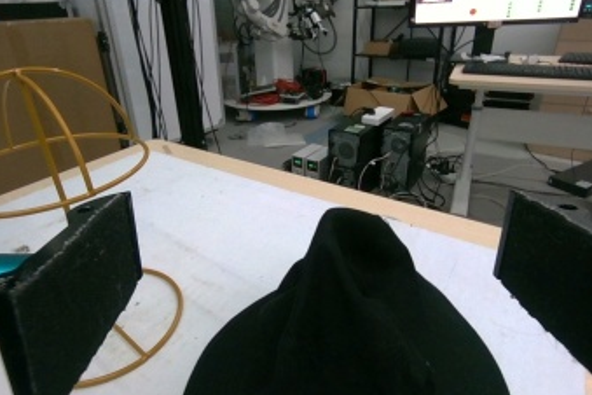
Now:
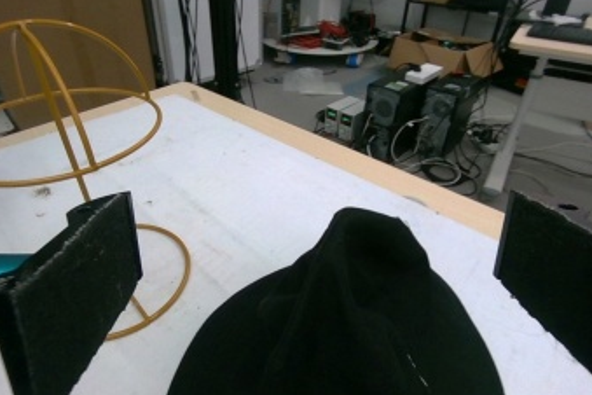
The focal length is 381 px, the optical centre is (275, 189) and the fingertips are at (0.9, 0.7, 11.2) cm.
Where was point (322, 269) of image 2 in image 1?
[319, 255]
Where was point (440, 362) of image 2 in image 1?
[438, 349]
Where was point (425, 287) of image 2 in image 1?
[412, 283]
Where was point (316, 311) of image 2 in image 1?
[318, 293]
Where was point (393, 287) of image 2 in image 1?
[383, 281]
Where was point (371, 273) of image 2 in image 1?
[361, 269]
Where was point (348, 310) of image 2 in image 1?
[347, 285]
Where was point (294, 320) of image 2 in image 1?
[298, 305]
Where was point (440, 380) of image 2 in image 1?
[441, 363]
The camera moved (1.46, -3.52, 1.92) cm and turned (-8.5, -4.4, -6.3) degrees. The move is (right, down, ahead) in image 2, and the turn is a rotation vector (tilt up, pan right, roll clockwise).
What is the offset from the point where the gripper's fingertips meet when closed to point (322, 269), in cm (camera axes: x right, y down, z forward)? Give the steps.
Same point in image 1: (319, 255)
Lens distortion: small
Corrected for the turn = (319, 255) rotated by (8.5, 4.4, 6.3) degrees = (344, 204)
Parallax in y = 204 − 269 = -65 px
Pixels from centre = 204 − 189 = 15 px
Depth = (focal length × move down − pixels from centre × move ahead) / parallax = (381 × (-3.52) − 15 × 1.92) / (-65) = (-1341.12 − 28.8) / (-65) = -1369.92 / (-65) = 21.1 cm
Right of the camera = (x − centre x) × depth / focal length = (322 − 275) × 21.1 / 381 = 2.6 cm
Down from the camera = (y − centre y) × depth / focal length = (269 − 189) × 21.1 / 381 = 4.4 cm
From the fingertips = (right, down, depth) − fingertips = (2.6, 4.4, 21.1) − (0.9, 0.7, 11.2) = (1.7, 3.7, 9.9) cm
Between the fingers? no
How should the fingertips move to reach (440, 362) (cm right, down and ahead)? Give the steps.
Same point in image 1: (438, 349)
Lens distortion: small
Corrected for the turn = (438, 349) rotated by (8.5, 4.4, 6.3) degrees = (449, 308)
Parallax in y = 308 − 362 = -54 px
Pixels from centre = 308 − 189 = 119 px
Depth = (focal length × move down − pixels from centre × move ahead) / parallax = (381 × (-3.52) − 119 × 1.92) / (-54) = (-1341.12 − 228.48) / (-54) = -1569.6 / (-54) = 29.1 cm
Right of the camera = (x − centre x) × depth / focal length = (440 − 275) × 29.1 / 381 = 12.6 cm
Down from the camera = (y − centre y) × depth / focal length = (362 − 189) × 29.1 / 381 = 13.2 cm
From the fingertips = (right, down, depth) − fingertips = (12.6, 13.2, 29.1) − (0.9, 0.7, 11.2) = (11.7, 12.5, 17.9) cm
Between the fingers? no
